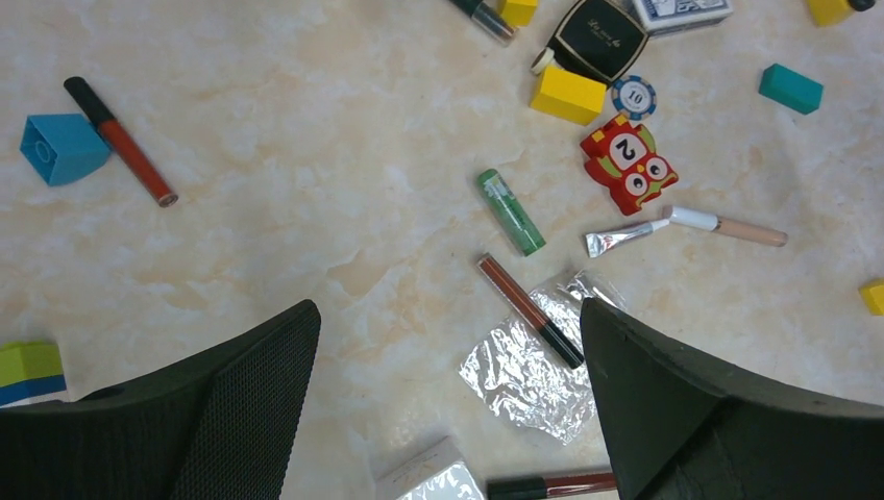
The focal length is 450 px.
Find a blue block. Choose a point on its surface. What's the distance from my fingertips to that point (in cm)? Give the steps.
Where the fingertips would meet: pixel (449, 308), depth: about 14.9 cm
Blue block: pixel (66, 150), depth: about 27.4 cm
Forward = object depth - fingertip depth = 27.4 - 14.9 = 12.5 cm
Right of the fingertips: about -23.6 cm
Down from the fingertips: about -8.1 cm
Straight-line distance = sqrt(forward^2 + right^2 + down^2) = sqrt(12.5^2 + (-23.6)^2 + (-8.1)^2) = 27.9 cm
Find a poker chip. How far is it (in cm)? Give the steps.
Position in the image: (634, 94)
Edges: (622, 77), (646, 117)
Size in the image = sqrt((646 - 622)^2 + (117 - 77)^2) = 47 px
True size: about 3.9 cm
Distance from the camera = focal length * true size / size in the image = 450 * 3.9 / 47 = 37.3 cm
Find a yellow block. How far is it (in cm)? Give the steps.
Position in the image: (569, 96)
Edges: (537, 85), (602, 107)
Size in the image = sqrt((602 - 537)^2 + (107 - 85)^2) = 69 px
True size: about 5.3 cm
Distance from the camera = focal length * true size / size in the image = 450 * 5.3 / 69 = 34.6 cm
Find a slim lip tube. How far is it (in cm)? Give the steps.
Position in the image: (492, 270)
Edges: (481, 258), (580, 364)
Size in the image = sqrt((580 - 481)^2 + (364 - 258)^2) = 145 px
True size: about 10.3 cm
Distance from the camera = focal length * true size / size in the image = 450 * 10.3 / 145 = 32.0 cm
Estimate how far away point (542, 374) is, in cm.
32.5
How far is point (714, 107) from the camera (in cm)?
38.8
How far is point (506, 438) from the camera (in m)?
0.31
